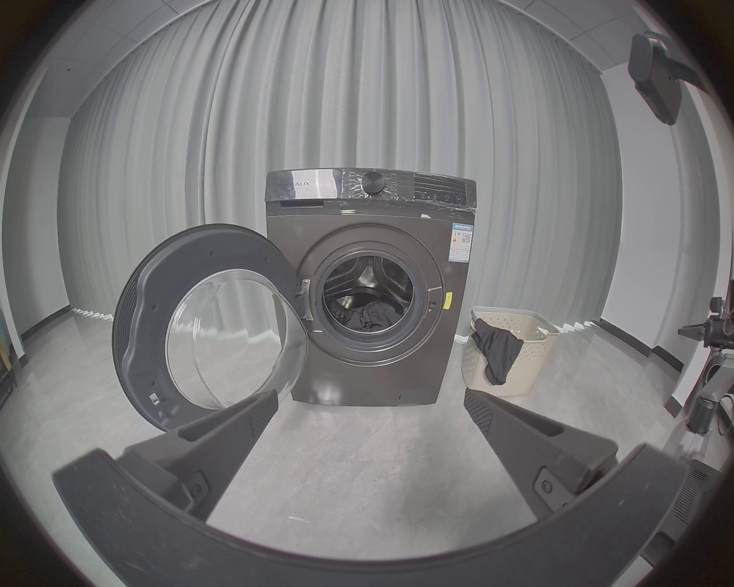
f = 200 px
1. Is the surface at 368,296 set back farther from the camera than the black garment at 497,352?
yes
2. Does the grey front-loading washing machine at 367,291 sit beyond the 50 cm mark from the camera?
yes
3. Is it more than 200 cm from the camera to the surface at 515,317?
no
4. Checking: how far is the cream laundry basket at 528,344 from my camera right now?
around 66.8 cm
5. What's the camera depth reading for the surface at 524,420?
around 5.7 cm
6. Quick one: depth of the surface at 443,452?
around 54.7 cm
